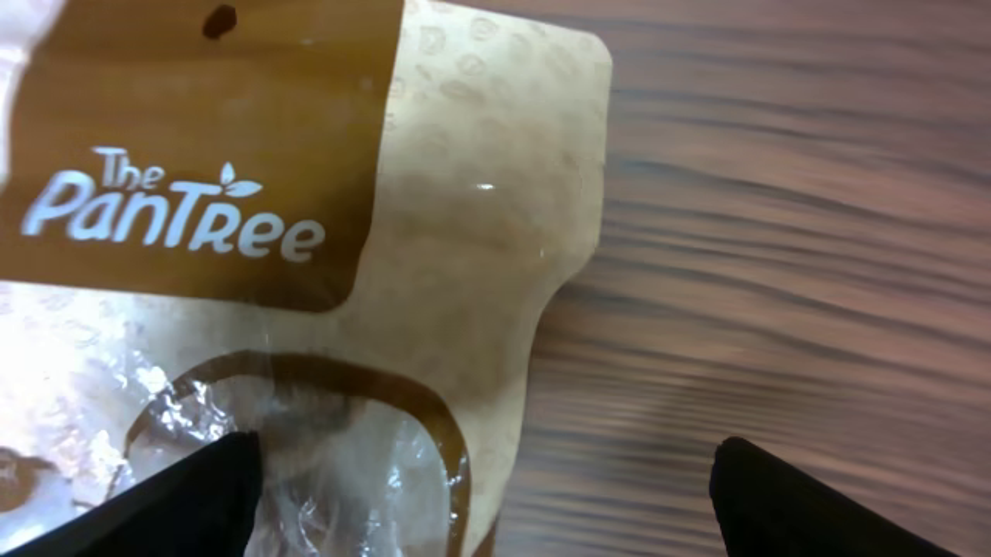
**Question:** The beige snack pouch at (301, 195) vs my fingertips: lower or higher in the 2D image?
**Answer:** higher

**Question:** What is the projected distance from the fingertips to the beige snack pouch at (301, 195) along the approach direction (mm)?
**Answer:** 28 millimeters

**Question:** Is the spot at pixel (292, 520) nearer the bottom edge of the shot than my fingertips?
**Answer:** yes

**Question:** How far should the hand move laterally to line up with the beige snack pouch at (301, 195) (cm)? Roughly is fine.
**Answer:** 4 centimeters left

